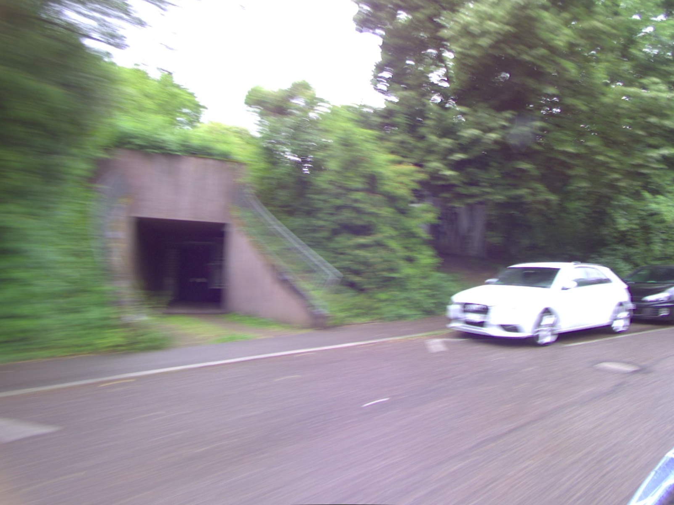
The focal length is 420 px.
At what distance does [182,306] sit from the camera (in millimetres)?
17853

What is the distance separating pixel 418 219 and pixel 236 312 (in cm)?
618

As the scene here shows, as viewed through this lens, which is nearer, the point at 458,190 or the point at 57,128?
the point at 57,128

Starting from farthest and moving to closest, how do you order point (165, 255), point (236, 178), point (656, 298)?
point (165, 255)
point (236, 178)
point (656, 298)

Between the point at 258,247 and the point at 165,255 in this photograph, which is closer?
the point at 258,247

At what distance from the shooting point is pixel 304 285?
10.5 meters

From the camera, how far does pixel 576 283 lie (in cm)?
752

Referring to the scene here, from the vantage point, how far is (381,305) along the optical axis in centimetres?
989

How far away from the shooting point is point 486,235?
20587 millimetres

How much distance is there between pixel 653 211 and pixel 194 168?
18.5m

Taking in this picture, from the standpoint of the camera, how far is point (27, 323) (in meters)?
5.90

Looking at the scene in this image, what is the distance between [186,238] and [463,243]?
13706 mm

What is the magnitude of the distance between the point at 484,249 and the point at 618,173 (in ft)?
23.4

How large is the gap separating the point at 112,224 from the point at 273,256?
4072 mm

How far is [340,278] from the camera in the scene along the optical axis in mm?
10731

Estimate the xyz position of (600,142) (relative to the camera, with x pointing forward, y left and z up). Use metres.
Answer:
(10.82, -6.91, 2.77)

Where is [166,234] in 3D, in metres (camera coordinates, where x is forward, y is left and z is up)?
(21.40, 8.67, 0.90)

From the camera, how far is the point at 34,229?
22.8 ft

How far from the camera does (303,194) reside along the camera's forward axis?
45.0 feet

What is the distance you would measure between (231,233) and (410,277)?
7773 millimetres

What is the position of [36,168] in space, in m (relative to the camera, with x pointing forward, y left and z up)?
(6.49, 4.61, 1.25)

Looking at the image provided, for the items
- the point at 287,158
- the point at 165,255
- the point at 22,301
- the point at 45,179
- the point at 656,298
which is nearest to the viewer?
the point at 22,301

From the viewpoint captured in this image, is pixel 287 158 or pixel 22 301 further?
pixel 287 158
